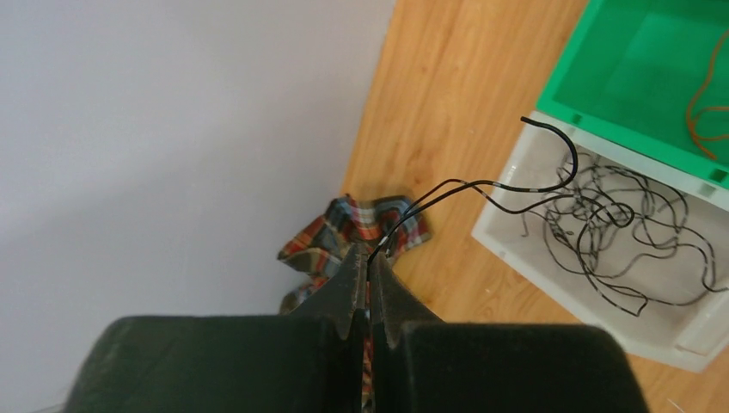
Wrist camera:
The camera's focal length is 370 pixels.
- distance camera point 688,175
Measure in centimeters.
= 22.0
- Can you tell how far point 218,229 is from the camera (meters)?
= 0.543
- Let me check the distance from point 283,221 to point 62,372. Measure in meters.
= 0.367
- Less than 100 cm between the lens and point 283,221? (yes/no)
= Yes
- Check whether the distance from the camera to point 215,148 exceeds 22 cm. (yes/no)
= Yes
